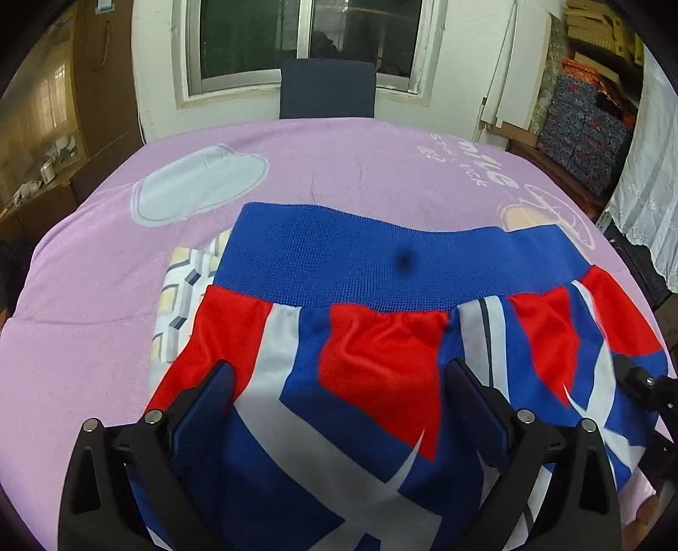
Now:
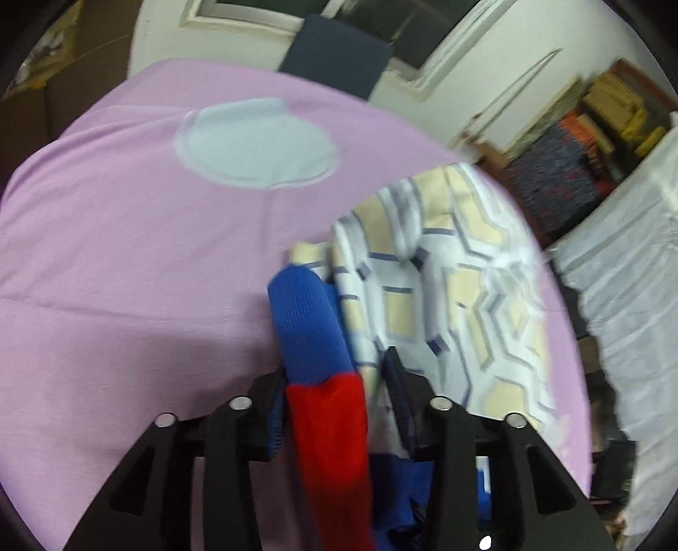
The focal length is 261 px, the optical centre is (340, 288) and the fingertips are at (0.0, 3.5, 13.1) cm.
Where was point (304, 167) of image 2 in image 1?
[227, 191]
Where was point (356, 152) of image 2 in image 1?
[291, 163]
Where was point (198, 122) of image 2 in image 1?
[146, 185]
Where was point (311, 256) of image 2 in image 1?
[182, 257]
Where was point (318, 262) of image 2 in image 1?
[186, 261]
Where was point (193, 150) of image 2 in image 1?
[140, 207]
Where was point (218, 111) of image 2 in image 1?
[164, 171]
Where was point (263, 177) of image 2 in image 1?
[188, 211]
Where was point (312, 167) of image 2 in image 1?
[236, 188]
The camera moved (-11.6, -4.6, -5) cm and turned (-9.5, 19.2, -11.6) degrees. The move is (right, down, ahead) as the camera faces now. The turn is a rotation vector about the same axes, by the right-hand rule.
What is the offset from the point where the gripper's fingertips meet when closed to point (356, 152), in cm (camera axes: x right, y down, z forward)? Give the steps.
Match in image 1: (291, 163)
Lens distortion: large, but it has little effect on this depth
With the camera's turn undone = (291, 163) rotated by (9.5, -19.2, 11.6) degrees = (219, 65)
Parallax in x = 219 − 356 = -137 px
Pixels from centre = 219 − 340 = -121 px
Depth = (focal length × move right − pixels from centre × move ahead) ÷ parallax = (261 × (-11.6) − (-121) × (-5)) ÷ (-137) = (-3027.6 − 605) ÷ (-137) = -3632.6 ÷ (-137) = 26.5 cm
Right of the camera ≈ 1.8 cm
Down from the camera ≈ -15.2 cm
Offset = (right, down, depth) − fingertips = (1.8, -15.2, 26.5) − (0.0, 3.5, 13.1) = (1.8, -18.7, 13.4) cm
Between the fingers? no
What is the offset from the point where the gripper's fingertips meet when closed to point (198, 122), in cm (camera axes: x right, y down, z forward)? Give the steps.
Match in image 1: (146, 185)
Lens distortion: too large to triangulate
Depth ≈ 16.4 cm
Right of the camera ≈ -12.0 cm
Down from the camera ≈ -14.1 cm
Offset = (right, down, depth) − fingertips = (-12.0, -14.1, 16.4) − (0.0, 3.5, 13.1) = (-12.0, -17.6, 3.3) cm
Between the fingers? no
